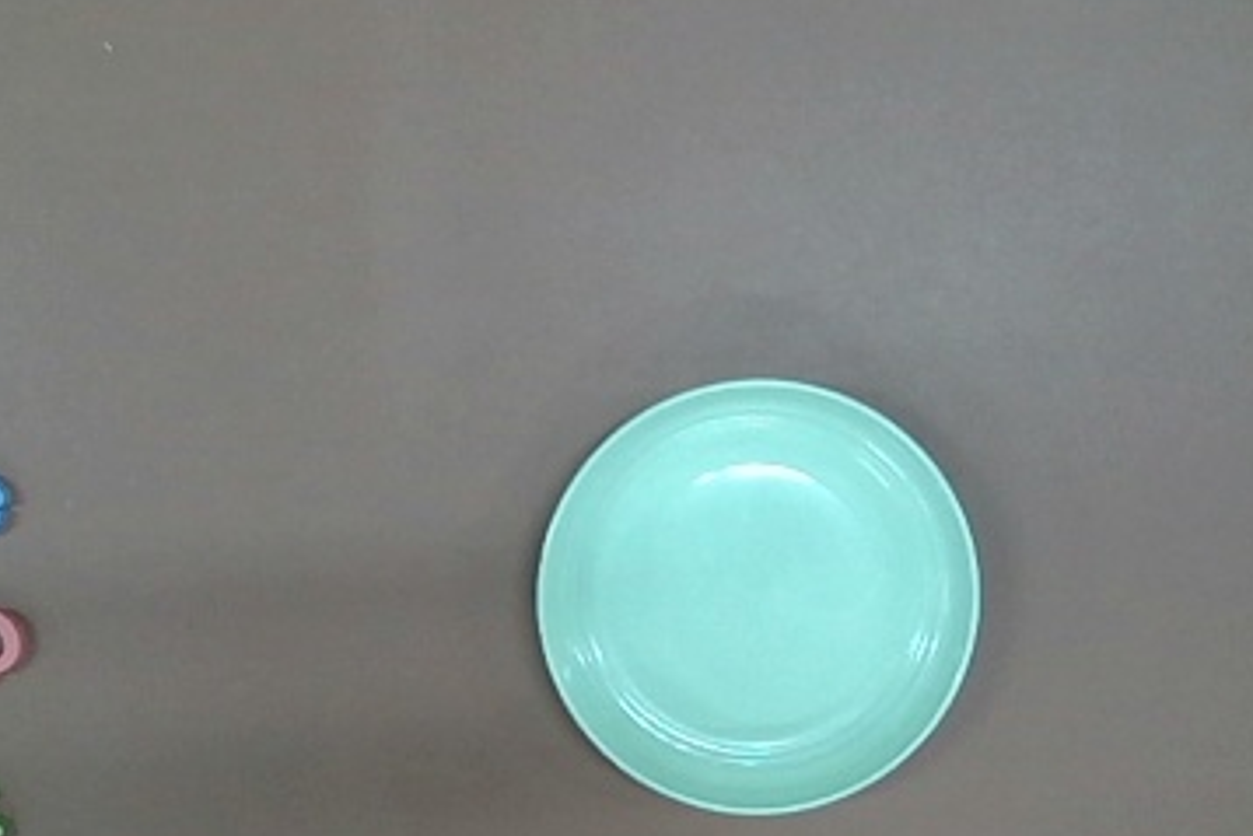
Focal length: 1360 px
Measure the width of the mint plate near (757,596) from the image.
Probably around 7.8 inches.

